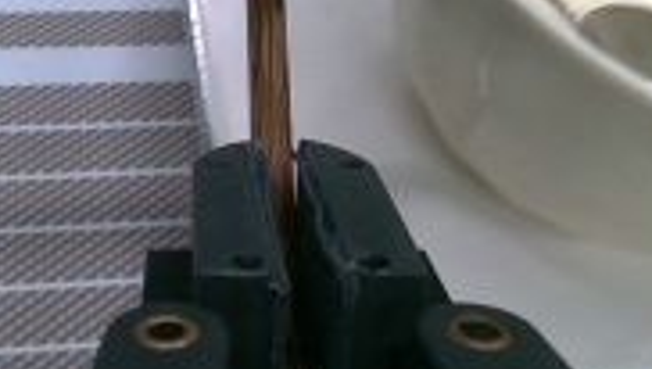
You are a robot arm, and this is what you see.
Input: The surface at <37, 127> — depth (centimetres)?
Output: 16.5 cm
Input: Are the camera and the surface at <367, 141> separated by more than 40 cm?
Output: No
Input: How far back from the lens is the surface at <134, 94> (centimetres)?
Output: 17.6 cm
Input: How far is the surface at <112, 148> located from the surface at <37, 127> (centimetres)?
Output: 1.8 cm
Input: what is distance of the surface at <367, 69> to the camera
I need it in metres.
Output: 0.195 m
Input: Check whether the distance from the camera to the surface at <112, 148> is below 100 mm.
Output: No
